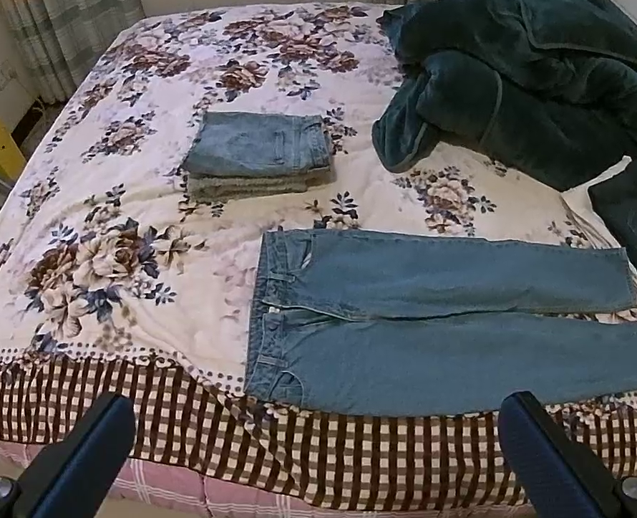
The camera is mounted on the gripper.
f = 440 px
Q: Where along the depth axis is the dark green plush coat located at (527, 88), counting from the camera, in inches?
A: 37.2in.
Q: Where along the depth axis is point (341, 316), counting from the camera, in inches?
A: 32.1in.
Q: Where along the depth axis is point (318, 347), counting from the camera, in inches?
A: 30.6in.
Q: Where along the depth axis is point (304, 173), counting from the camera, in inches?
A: 37.7in.
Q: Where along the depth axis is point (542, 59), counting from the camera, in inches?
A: 35.9in.
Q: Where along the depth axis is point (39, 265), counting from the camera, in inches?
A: 35.7in.
